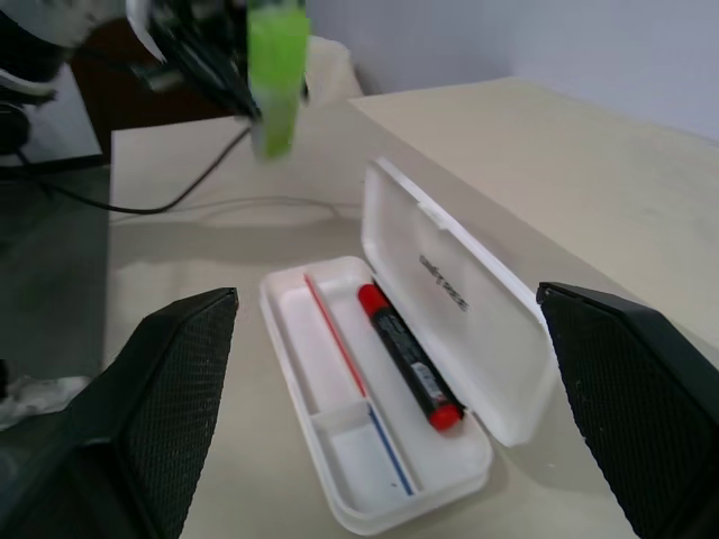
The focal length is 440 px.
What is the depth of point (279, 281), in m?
0.35
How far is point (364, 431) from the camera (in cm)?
24.8
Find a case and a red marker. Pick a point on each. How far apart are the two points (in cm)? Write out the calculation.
Case: at (475, 319), depth ≈ 24.8 cm
Red marker: at (443, 410), depth ≈ 23.8 cm
Gap in the image plane ≈ 5.2 cm
Depth gap = 24.8 − 23.8 = 1.0 cm
Total distance = √(gap in the image plane² + depth gap²) = √(5.2² + 1.0²) = 5.3 cm
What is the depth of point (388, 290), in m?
0.33
